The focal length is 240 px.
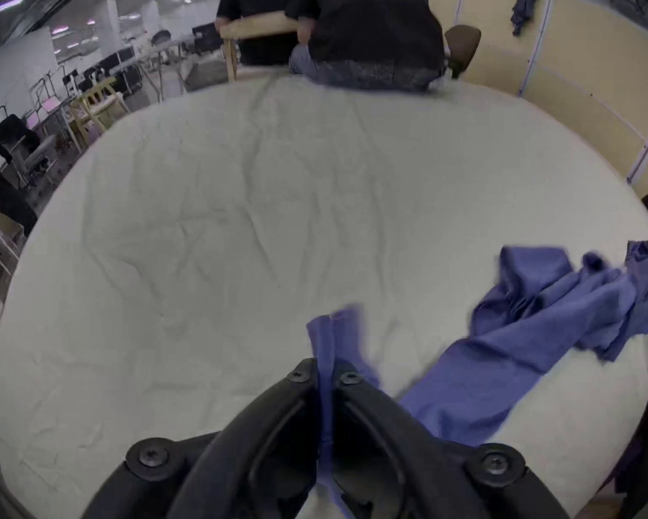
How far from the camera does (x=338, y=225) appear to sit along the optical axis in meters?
0.248

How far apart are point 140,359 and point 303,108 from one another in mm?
495

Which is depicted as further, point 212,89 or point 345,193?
point 212,89

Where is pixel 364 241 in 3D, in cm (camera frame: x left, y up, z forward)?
(-4.0, 1.8, 23.6)

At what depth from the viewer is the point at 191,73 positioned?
46.11 inches

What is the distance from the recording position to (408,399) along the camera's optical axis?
143 millimetres

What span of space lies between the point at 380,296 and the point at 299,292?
0.232ft

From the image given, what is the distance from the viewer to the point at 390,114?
0.412 m

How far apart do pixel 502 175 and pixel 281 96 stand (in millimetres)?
504

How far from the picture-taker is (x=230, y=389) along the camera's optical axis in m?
0.162

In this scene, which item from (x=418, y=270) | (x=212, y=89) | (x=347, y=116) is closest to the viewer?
(x=418, y=270)

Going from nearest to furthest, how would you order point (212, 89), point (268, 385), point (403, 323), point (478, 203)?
point (268, 385)
point (403, 323)
point (478, 203)
point (212, 89)

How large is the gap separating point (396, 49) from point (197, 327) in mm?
704

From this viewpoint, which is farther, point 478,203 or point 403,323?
point 478,203

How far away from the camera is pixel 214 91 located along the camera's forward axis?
1.892 ft

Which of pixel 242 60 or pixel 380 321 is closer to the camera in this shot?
pixel 380 321

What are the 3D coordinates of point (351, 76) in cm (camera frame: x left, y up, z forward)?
(-6.7, 47.3, 49.7)

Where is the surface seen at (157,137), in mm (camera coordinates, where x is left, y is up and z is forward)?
(377, 272, 409)

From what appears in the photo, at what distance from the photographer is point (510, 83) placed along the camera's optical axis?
3.543 feet

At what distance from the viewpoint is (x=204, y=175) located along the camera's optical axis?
0.306 meters

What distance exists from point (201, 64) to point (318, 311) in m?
1.868

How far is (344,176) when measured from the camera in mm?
293

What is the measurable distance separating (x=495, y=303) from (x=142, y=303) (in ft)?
1.139
